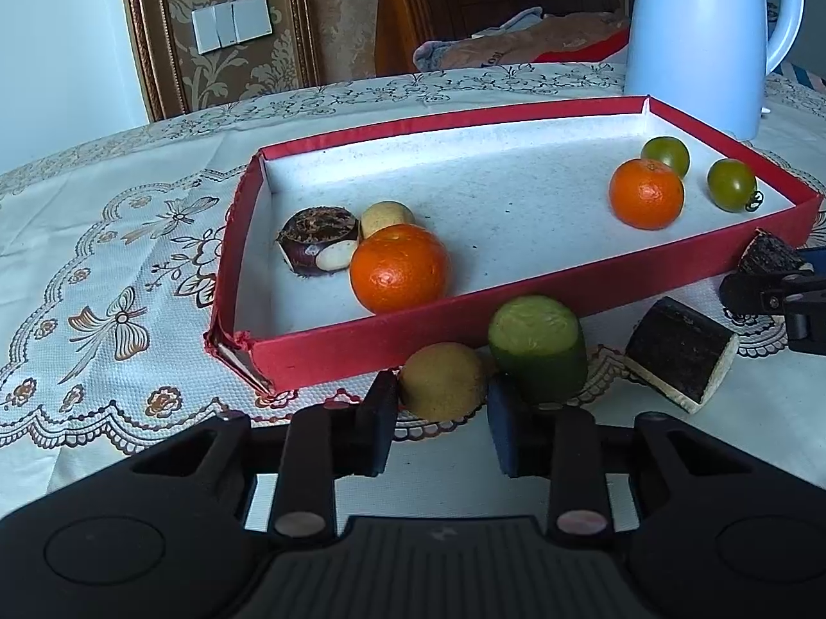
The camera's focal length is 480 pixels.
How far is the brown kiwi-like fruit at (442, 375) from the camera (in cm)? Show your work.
Real size ≈ 2.7 cm
Edge pixels: (439, 343), (447, 422)
Size in the image = √((447 − 439)² + (422 − 343)²) = 79 px
Distance from the camera = focal length × real size ÷ size in the image = 480 × 2.7 ÷ 79 = 16.4 cm
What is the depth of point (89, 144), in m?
0.534
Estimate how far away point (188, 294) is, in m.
0.234
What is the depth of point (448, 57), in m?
1.081
